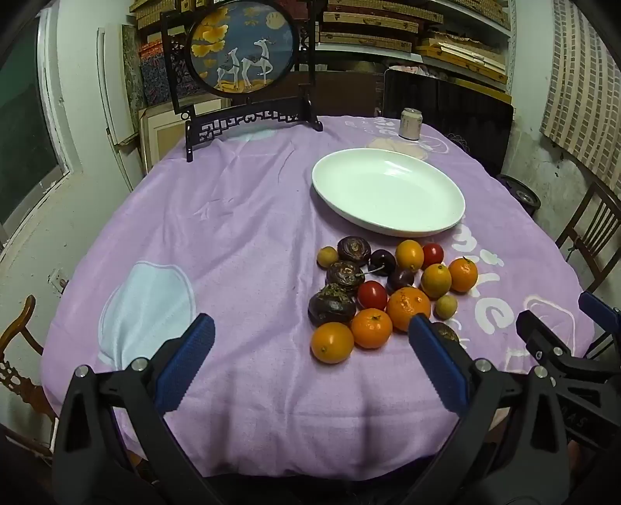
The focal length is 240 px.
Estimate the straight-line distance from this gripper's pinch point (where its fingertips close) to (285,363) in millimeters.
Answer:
90

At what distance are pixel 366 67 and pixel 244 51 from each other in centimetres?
97.0

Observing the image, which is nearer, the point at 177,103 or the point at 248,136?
the point at 177,103

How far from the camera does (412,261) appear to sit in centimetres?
24.8

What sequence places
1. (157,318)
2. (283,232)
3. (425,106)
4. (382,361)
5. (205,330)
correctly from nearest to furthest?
(205,330), (382,361), (157,318), (283,232), (425,106)

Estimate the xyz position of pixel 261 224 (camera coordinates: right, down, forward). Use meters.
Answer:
(-0.067, -0.031, 0.324)

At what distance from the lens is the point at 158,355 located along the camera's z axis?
0.226 ft

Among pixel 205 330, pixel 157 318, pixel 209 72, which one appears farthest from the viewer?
pixel 209 72

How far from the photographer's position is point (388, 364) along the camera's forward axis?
189 mm

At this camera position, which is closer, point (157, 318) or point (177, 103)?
point (157, 318)

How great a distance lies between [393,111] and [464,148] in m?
0.533

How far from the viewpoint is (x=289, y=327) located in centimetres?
21.7

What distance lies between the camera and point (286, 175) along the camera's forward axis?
424 mm

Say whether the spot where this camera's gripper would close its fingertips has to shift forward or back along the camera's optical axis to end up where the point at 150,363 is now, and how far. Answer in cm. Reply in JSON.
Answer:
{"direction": "back", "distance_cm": 6.7}

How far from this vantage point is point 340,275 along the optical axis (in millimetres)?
243

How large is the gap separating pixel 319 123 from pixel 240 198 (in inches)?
15.90

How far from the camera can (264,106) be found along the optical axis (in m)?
0.584

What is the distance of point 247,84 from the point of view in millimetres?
516

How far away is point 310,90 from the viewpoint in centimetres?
60.3

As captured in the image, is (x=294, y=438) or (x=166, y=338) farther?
(x=166, y=338)

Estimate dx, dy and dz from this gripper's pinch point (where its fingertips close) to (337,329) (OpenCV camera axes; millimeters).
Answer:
(22, 33, 57)

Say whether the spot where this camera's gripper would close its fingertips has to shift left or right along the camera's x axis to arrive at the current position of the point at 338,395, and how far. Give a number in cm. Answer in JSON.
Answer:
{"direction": "right", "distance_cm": 2.3}

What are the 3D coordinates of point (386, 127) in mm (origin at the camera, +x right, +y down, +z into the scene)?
(248, -390, 682)

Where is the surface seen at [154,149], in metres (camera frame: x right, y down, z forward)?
(-0.984, -0.616, 1.183)

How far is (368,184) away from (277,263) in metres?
0.226

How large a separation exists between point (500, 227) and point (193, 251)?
19.43 inches

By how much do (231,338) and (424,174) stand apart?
0.426m
